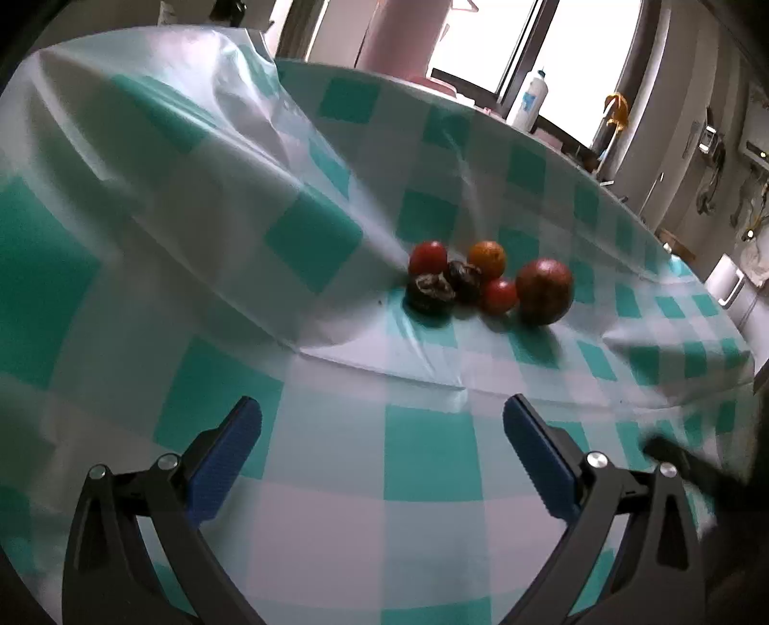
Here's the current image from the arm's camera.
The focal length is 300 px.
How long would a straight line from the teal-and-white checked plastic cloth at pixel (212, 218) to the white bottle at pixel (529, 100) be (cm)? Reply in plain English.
About 105.2 cm.
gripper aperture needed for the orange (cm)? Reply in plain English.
It's about 3.9 cm across.
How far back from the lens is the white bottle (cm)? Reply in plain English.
The depth is 69.8 cm.
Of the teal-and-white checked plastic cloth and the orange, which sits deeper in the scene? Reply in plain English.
That would be the orange.
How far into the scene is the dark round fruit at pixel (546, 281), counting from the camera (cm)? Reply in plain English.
Maybe 24.2 cm.
